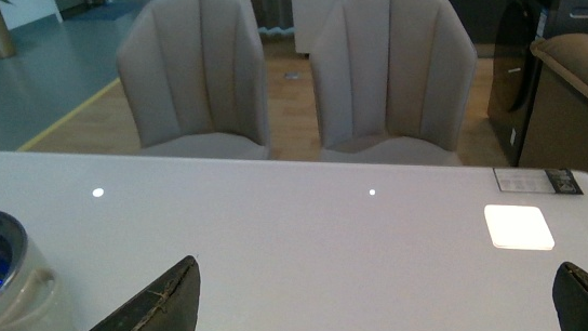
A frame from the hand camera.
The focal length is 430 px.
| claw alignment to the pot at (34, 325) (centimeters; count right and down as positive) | (-28.0, 23.2) |
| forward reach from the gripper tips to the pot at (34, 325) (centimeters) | 18.5 |
